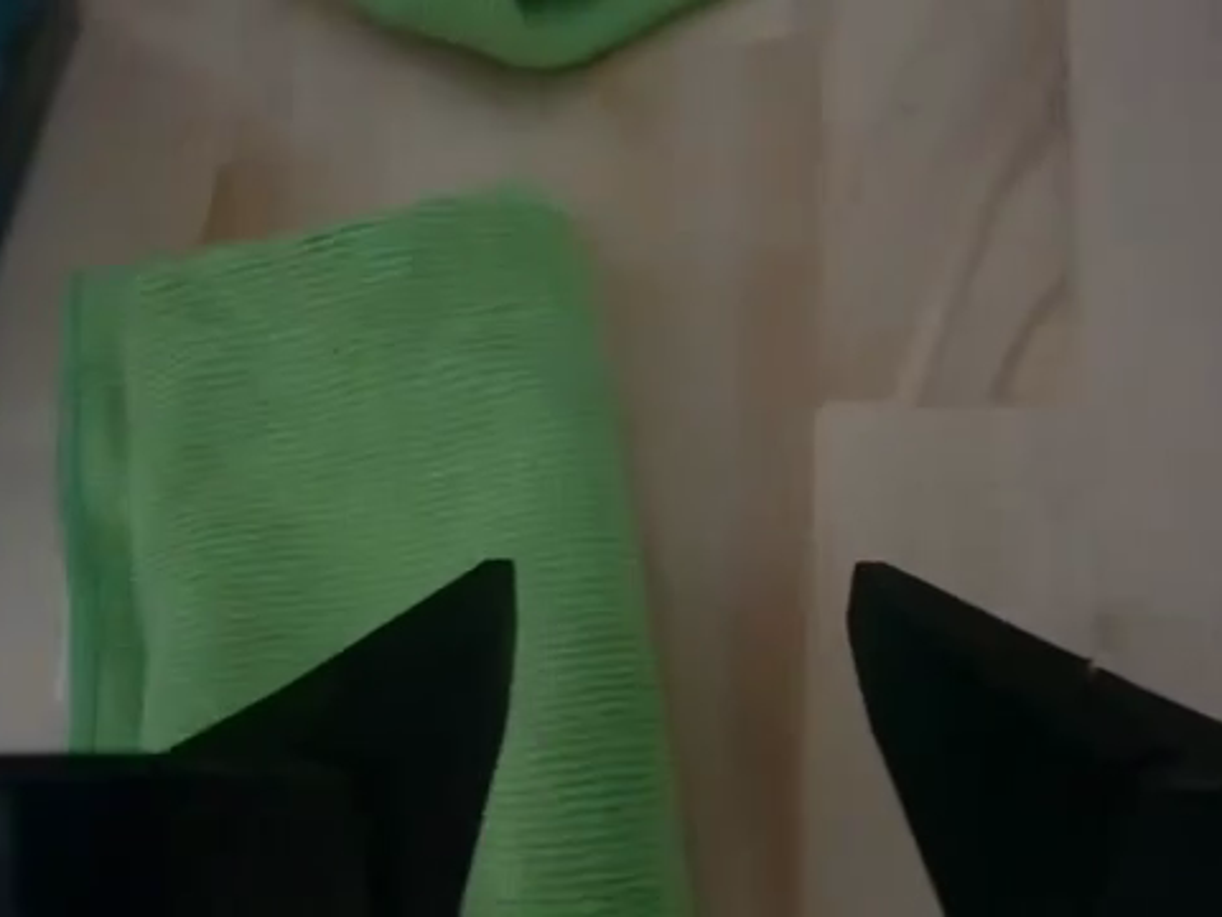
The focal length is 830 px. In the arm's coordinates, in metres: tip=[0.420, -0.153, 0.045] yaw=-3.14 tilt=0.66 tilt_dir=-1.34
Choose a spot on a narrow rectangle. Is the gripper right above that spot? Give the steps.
Narrow rectangle: at (337, 485)
Spot straight below the gripper: (723, 636)
Offset right in the image ≈ -0.068 m
Offset up in the image ≈ 0.026 m
Image right, in the arm's axes = (cos(yaw), sin(yaw)) = (cos(-3.14), sin(-3.14)) = (-1.000, -0.002)
Image up, in the arm's axes = (-sin(yaw), cos(yaw)) = (0.002, -1.000)
Move = offset right * image right + offset up * image up = -0.068 * (-1.000, -0.002) + 0.026 * (0.002, -1.000) = (0.068, -0.026) m
Target = tip + move = (0.420, -0.153) + (0.068, -0.026) = (0.488, -0.179) m
Distance to move = sqrt(0.068^2 + (-0.026)^2) = 0.073 m
Lined up (within 0.02 m)? 0.073 >= 0.02, so no
